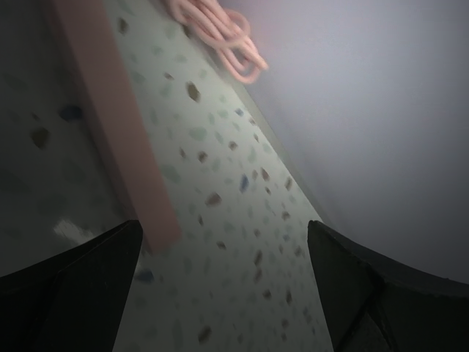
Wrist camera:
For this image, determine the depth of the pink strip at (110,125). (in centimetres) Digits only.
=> 20.6
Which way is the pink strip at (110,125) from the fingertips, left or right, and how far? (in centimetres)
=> left: 8.5
